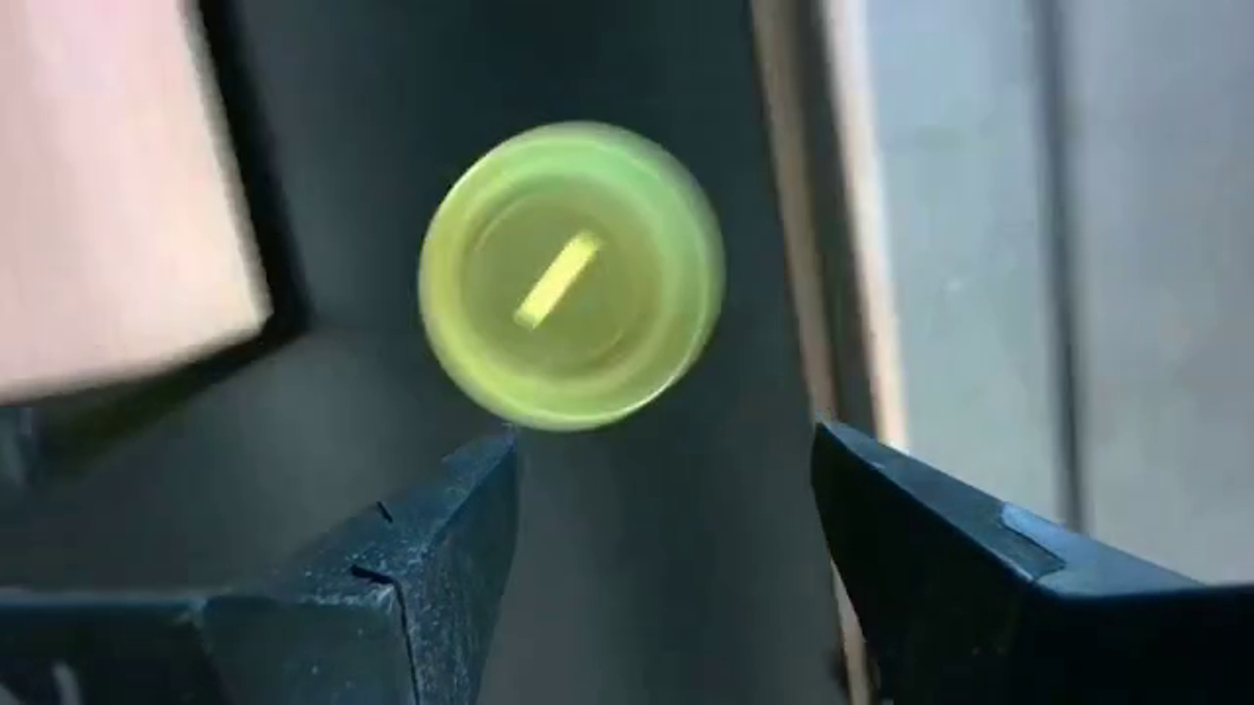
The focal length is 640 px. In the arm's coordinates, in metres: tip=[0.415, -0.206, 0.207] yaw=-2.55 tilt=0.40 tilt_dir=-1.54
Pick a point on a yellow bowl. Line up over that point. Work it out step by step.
Yellow bowl: pixel (573, 247)
Going straight down, the gripper lands at: (558, 388)
Error right in the picture ~ 0.009 m
Error up in the picture ~ 0.063 m
Picture right, in the arm's axes = (cos(yaw), sin(yaw)) = (cos(-2.55), sin(-2.55)) = (-0.830, -0.558)
Picture up, in the arm's axes = (-sin(yaw), cos(yaw)) = (0.558, -0.830)
Move = error right * picture right + error up * picture up = 0.009 * (-0.830, -0.558) + 0.063 * (0.558, -0.830) = (0.028, -0.057) m
Goal = tip + move = (0.415, -0.206) + (0.028, -0.057) = (0.443, -0.263) m
Length of the move = sqrt(0.028**2 + (-0.057)**2) = 0.064 m
Lined up to begin with (within 0.02 m)? 0.064 >= 0.02, so no
